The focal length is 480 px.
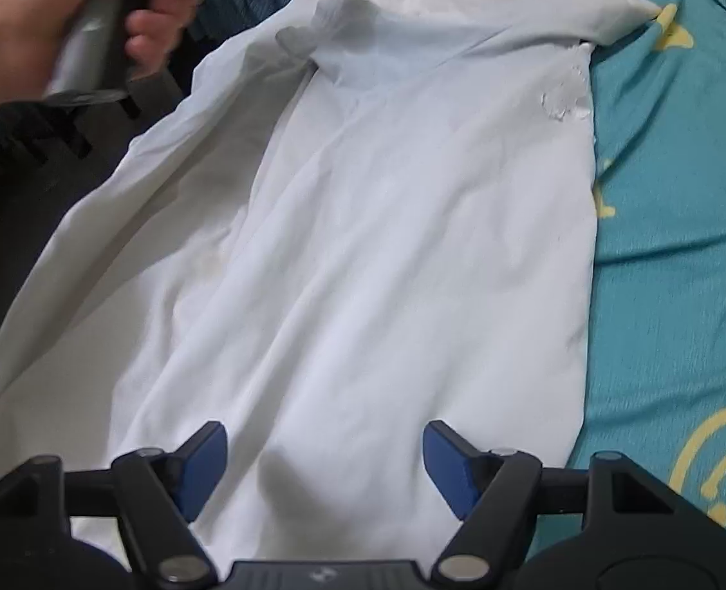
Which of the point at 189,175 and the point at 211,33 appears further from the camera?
the point at 211,33

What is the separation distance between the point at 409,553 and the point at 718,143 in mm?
294

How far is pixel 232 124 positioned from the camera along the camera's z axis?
33.9cm

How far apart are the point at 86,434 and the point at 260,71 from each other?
0.927 ft

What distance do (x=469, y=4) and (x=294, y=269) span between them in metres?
0.259

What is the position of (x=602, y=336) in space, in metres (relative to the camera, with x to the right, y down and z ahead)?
(0.102, 0.016, 0.186)

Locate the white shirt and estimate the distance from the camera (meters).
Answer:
(381, 207), 0.225 meters

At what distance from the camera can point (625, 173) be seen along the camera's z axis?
0.231 metres

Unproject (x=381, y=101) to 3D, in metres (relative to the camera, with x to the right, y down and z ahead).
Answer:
(0.013, -0.119, 0.277)

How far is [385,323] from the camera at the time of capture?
0.641 feet

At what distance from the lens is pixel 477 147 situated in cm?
22.6

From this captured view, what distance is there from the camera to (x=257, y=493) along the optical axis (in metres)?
0.171

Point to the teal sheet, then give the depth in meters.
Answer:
(704, 240), 0.197 meters

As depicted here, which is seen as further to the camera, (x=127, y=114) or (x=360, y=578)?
(x=127, y=114)

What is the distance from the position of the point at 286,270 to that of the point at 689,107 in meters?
0.286

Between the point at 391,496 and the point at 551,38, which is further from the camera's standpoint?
the point at 551,38

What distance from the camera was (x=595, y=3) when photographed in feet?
0.896

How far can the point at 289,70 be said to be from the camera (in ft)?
1.102

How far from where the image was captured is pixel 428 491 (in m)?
0.162
